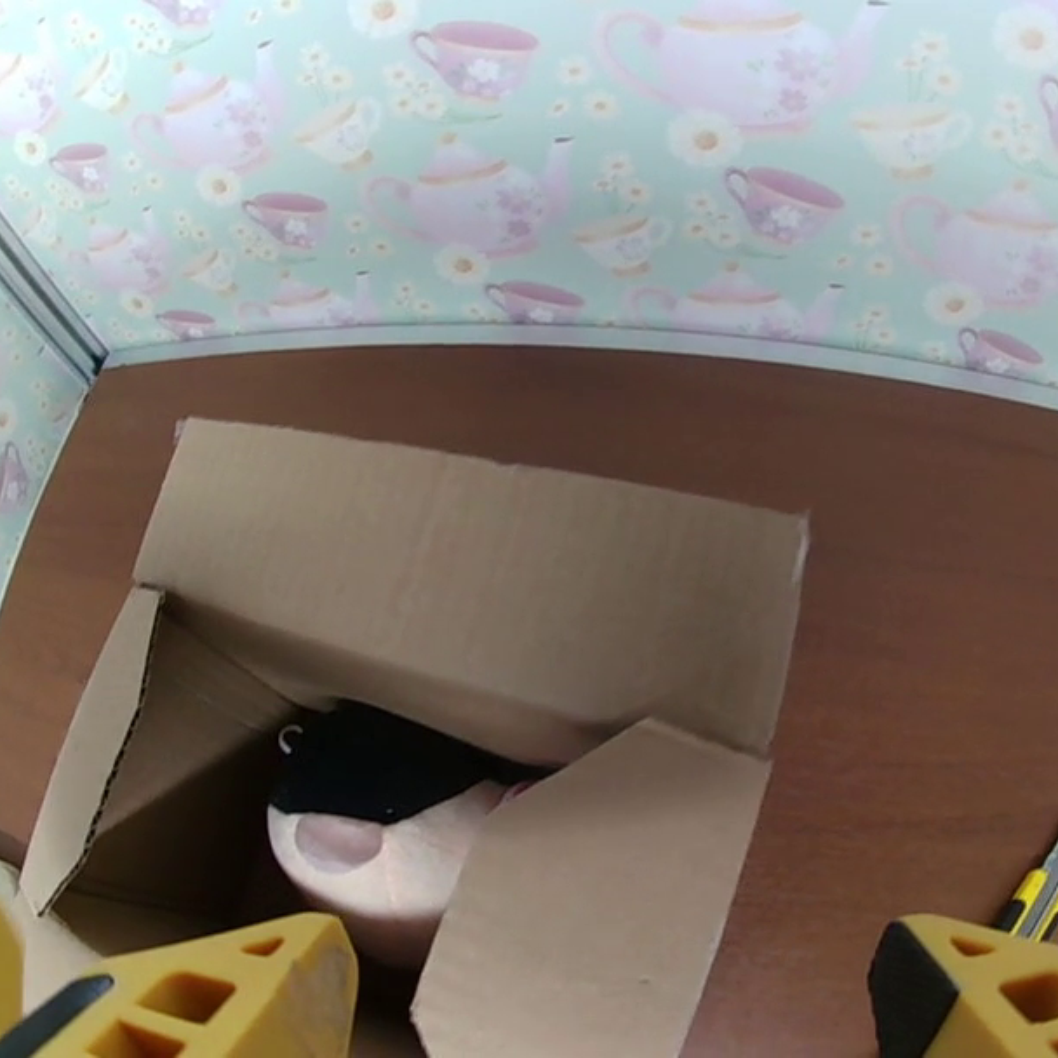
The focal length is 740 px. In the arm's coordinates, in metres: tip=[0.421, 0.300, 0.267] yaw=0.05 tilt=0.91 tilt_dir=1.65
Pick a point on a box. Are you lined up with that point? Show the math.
Box: pixel (592, 625)
Where the gripper would land, going straight down: (658, 925)
Error right in the picture ~ -0.017 m
Error up in the picture ~ 0.082 m
Picture right, in the arm's axes = (cos(yaw), sin(yaw)) = (cos(0.05), sin(0.05)) = (0.999, 0.050)
Picture up, in the arm's axes = (-sin(yaw), cos(yaw)) = (-0.050, 0.999)
Move = error right * picture right + error up * picture up = -0.017 * (0.999, 0.050) + 0.082 * (-0.050, 0.999) = (-0.021, 0.081) m
New position = tip + move = (0.421, 0.300) + (-0.021, 0.081) = (0.400, 0.381) m
Length of the move = sqrt((-0.021)**2 + 0.081**2) = 0.084 m
Lined up (within 0.02 m)? 0.084 >= 0.02, so no
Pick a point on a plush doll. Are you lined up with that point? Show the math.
Plush doll: pixel (380, 806)
Where the gripper would land, going straight down: (658, 925)
Error right in the picture ~ -0.099 m
Error up in the picture ~ 0.037 m
Picture right, in the arm's axes = (cos(yaw), sin(yaw)) = (cos(0.05), sin(0.05)) = (0.999, 0.050)
Picture up, in the arm's axes = (-sin(yaw), cos(yaw)) = (-0.050, 0.999)
Move = error right * picture right + error up * picture up = -0.099 * (0.999, 0.050) + 0.037 * (-0.050, 0.999) = (-0.101, 0.032) m
New position = tip + move = (0.421, 0.300) + (-0.101, 0.032) = (0.320, 0.332) m
Length of the move = sqrt((-0.101)**2 + 0.032**2) = 0.106 m
Lined up (within 0.02 m)? 0.106 >= 0.02, so no
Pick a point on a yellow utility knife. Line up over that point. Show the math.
Yellow utility knife: pixel (1041, 898)
Where the gripper would land, going straight down: (658, 925)
Error right in the picture ~ 0.189 m
Error up in the picture ~ -0.014 m (as if seen from straight overhead; perspective puts the point's pixel above the landing spot)
Picture right, in the arm's axes = (cos(yaw), sin(yaw)) = (cos(0.05), sin(0.05)) = (0.999, 0.050)
Picture up, in the arm's axes = (-sin(yaw), cos(yaw)) = (-0.050, 0.999)
Move = error right * picture right + error up * picture up = 0.189 * (0.999, 0.050) + (-0.014) * (-0.050, 0.999) = (0.190, -0.005) m
New position = tip + move = (0.421, 0.300) + (0.190, -0.005) = (0.611, 0.295) m
Length of the move = sqrt(0.190**2 + (-0.005)**2) = 0.190 m
Already lined up (within 0.02 m)? 0.190 >= 0.02, so no
